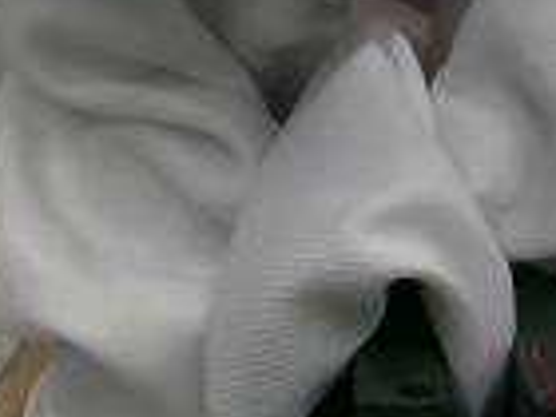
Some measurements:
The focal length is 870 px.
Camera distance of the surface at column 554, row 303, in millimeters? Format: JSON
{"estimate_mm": 90}

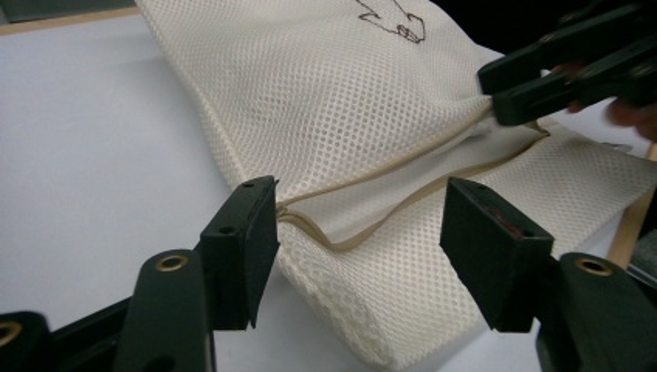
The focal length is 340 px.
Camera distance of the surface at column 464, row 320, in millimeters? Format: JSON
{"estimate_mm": 164}

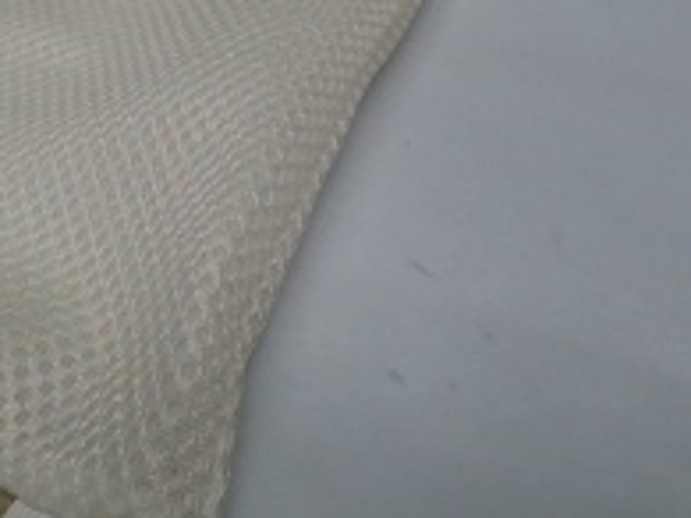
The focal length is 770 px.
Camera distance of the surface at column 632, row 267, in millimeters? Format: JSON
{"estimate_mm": 166}

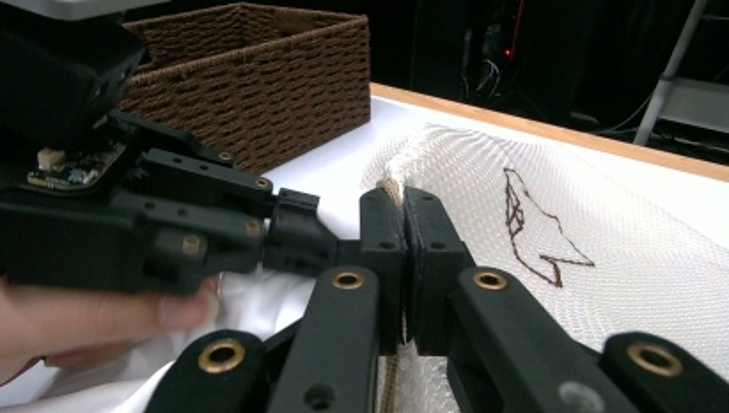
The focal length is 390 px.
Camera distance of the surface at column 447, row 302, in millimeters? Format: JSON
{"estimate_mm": 79}

